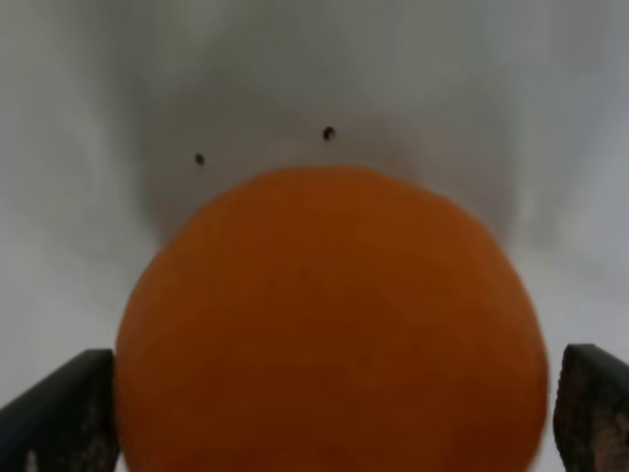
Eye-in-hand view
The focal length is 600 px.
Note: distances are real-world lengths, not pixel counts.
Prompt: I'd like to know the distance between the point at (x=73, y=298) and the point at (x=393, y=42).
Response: 10.4 cm

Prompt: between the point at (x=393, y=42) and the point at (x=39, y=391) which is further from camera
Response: the point at (x=393, y=42)

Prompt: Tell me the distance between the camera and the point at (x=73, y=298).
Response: 15.9 cm

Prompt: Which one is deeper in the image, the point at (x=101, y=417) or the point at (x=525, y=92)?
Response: the point at (x=525, y=92)

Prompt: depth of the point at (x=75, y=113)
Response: 14.4 cm

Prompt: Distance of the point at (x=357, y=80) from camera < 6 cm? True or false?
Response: false

